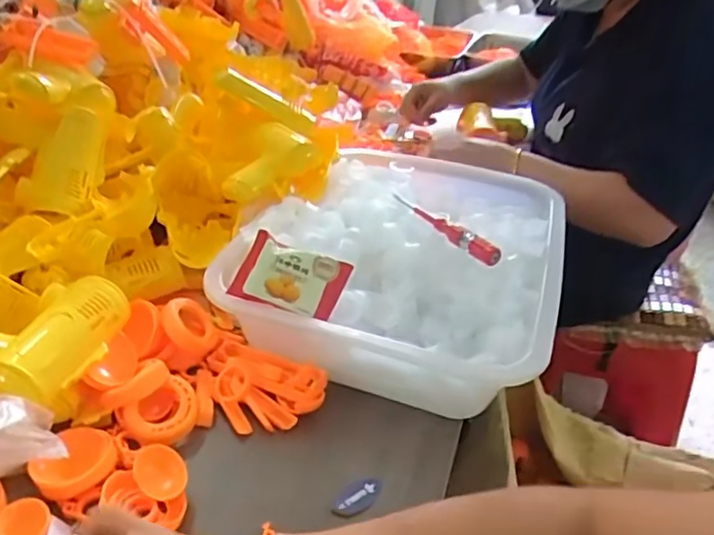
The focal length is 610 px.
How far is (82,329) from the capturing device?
1.514 ft

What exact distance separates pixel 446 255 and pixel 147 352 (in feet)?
0.934

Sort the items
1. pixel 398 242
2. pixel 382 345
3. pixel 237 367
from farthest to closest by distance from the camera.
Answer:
pixel 398 242 → pixel 237 367 → pixel 382 345

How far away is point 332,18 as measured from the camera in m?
1.312

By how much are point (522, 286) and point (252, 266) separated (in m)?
0.252

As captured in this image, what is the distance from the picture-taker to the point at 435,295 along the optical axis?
554 mm

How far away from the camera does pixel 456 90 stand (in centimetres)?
113.7

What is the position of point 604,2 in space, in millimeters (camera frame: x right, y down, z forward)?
(355, -382, 892)

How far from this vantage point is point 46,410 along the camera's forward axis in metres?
0.402

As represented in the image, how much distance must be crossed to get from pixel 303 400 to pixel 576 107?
26.23 inches

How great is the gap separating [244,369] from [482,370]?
20.1cm

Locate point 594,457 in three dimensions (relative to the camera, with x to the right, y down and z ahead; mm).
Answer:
(307, 246, 802)

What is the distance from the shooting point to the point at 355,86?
1.198m

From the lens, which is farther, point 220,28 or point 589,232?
point 220,28

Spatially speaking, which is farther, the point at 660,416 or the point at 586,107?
the point at 660,416

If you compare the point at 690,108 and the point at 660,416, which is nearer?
the point at 690,108

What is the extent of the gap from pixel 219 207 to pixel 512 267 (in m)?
0.327

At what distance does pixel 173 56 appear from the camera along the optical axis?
81.7cm

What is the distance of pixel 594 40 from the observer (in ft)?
3.051

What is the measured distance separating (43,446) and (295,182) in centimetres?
37.9

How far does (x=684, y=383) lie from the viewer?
112.5 cm

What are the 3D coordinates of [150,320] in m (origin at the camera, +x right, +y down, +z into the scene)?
(-0.180, 0.047, 0.519)

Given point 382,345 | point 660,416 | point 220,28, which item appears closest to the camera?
point 382,345
